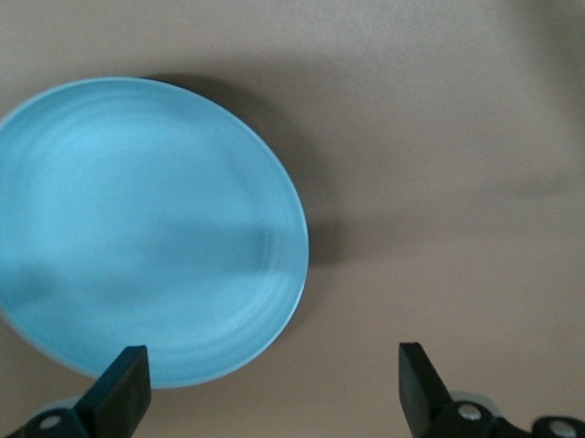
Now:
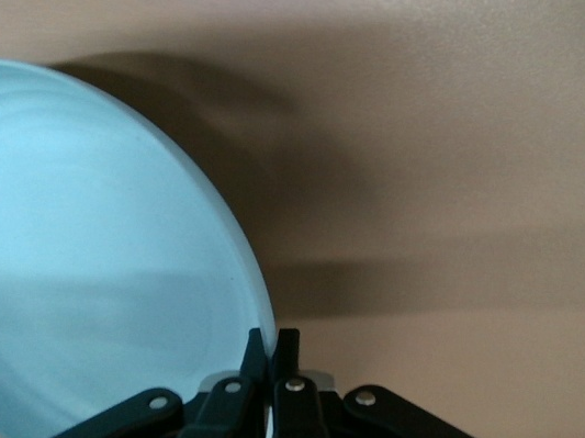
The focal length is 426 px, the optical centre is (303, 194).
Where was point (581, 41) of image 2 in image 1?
[424, 64]
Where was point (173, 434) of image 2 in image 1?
on the gripper
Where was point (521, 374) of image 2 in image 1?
[413, 290]
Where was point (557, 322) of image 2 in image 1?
[431, 249]
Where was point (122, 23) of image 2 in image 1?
[134, 52]
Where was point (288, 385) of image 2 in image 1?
on the gripper
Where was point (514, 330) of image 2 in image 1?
[404, 258]
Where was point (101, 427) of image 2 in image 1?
on the gripper
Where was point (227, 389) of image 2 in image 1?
on the gripper
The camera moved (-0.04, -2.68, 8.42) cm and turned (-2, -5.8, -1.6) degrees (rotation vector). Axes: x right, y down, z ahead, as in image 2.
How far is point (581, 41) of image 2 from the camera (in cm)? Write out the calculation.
Same point in image 1: (424, 64)
Lens distortion: small
With the camera's turn undone = (424, 64) rotated by (2, 5.8, 1.6) degrees = (478, 47)
Disparity in x = 478 - 581 = -103 px
Pixels from centre = 478 - 303 = 175 px
Depth = (focal length · move right - pixels from centre · move ahead) / disparity = (426 · (-0.04) - 175 · 8.42) / (-103) = (-17.04 - 1473.5) / (-103) = -1490.54 / (-103) = 14.5 cm
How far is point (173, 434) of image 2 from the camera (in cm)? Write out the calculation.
Same point in image 1: it moves with the camera, so can't triangulate
Depth ≈ 10.5 cm
